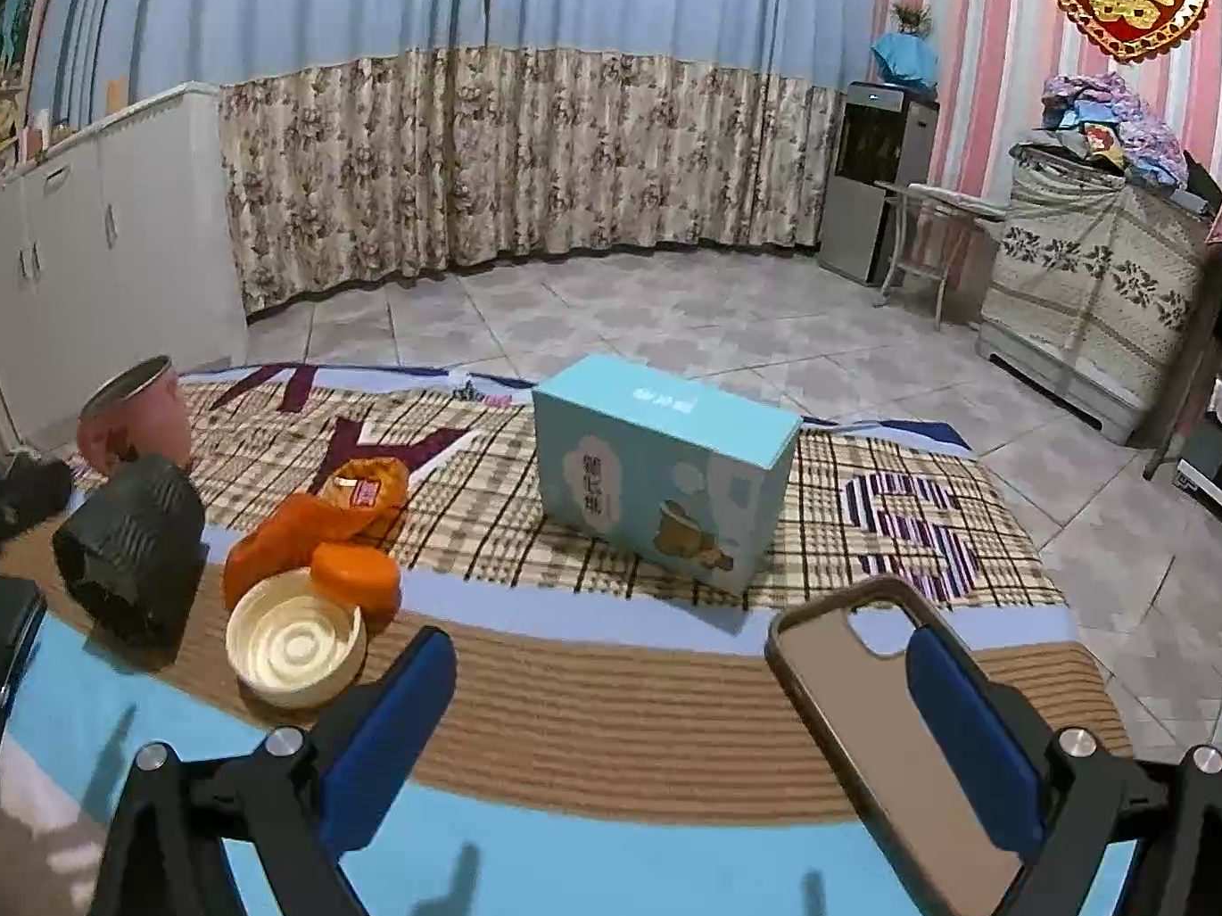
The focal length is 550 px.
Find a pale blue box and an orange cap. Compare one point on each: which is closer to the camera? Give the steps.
Pale blue box: at (666, 468), depth ≈ 21.8 cm
Orange cap: at (354, 577), depth ≈ 18.8 cm
Compare the depths: 18.8 < 21.8
Answer: orange cap
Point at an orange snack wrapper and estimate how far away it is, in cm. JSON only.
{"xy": [318, 526], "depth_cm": 19.5}
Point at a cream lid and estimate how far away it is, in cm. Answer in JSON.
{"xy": [292, 647], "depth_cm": 17.2}
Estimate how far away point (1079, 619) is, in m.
0.85
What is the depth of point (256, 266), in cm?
152.8
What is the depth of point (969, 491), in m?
0.31
